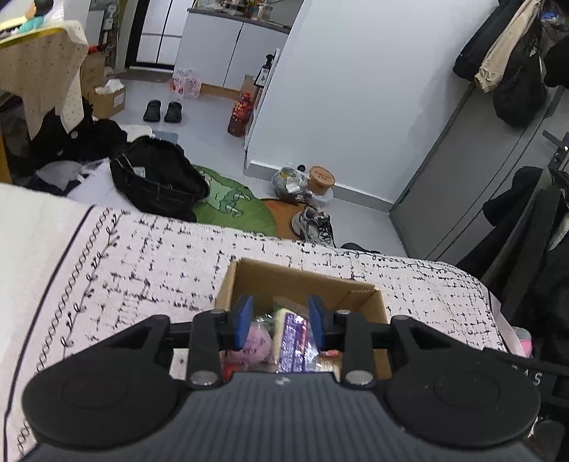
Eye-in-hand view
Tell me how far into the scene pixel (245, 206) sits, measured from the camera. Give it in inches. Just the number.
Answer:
45.7
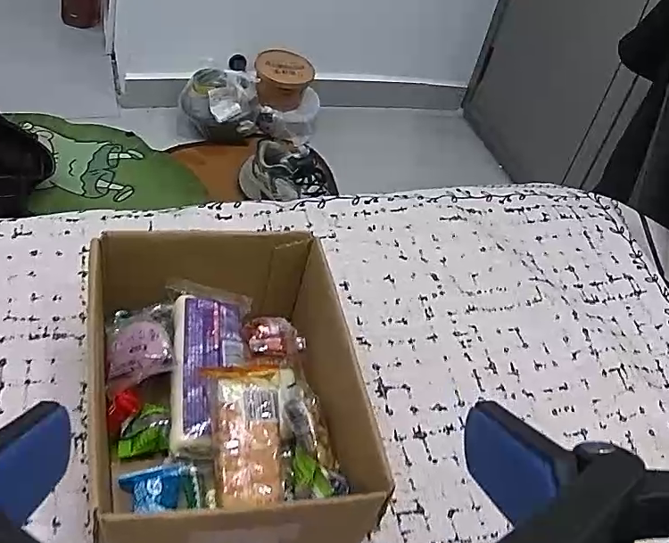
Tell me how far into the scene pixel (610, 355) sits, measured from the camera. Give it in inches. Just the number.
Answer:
21.8
